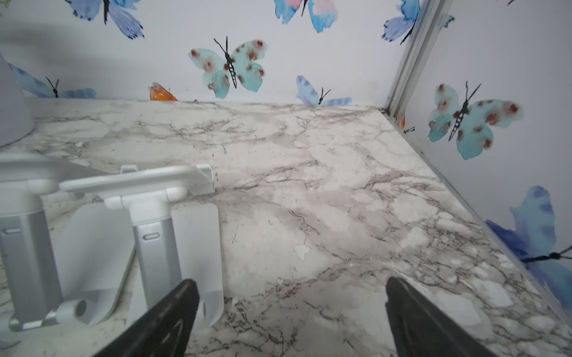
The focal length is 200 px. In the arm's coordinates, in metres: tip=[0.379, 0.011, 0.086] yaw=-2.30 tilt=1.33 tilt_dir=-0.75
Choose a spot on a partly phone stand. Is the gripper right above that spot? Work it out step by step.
Partly phone stand: pixel (66, 280)
Where the gripper would land: (280, 339)
Gap right in the picture ~ -0.175 m
Gap up in the picture ~ 0.032 m
Picture right, in the arm's axes = (cos(yaw), sin(yaw)) = (cos(-2.30), sin(-2.30)) = (-0.666, -0.746)
Picture up, in the arm's axes = (-sin(yaw), cos(yaw)) = (0.746, -0.666)
Move = gap right * picture right + gap up * picture up = -0.175 * (-0.666, -0.746) + 0.032 * (0.746, -0.666) = (0.140, 0.109) m
Target = tip + move = (0.379, 0.011) + (0.140, 0.109) = (0.519, 0.120) m
Distance to move = sqrt(0.140**2 + 0.109**2) = 0.177 m
Lined up (within 0.02 m)? 0.177 >= 0.02, so no
